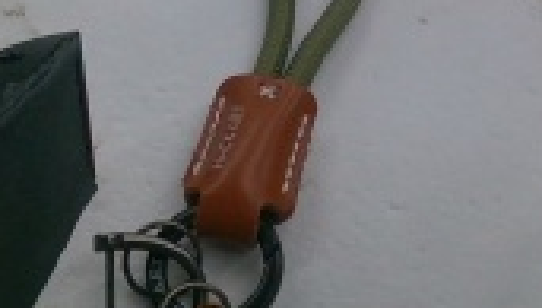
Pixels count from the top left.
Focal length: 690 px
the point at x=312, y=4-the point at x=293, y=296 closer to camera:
point at x=293, y=296
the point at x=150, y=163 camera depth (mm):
162
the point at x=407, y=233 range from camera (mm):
155
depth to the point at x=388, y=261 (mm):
151
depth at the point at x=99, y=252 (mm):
150
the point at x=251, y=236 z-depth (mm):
145
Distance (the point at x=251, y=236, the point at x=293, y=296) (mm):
15
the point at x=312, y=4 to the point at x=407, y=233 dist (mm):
72
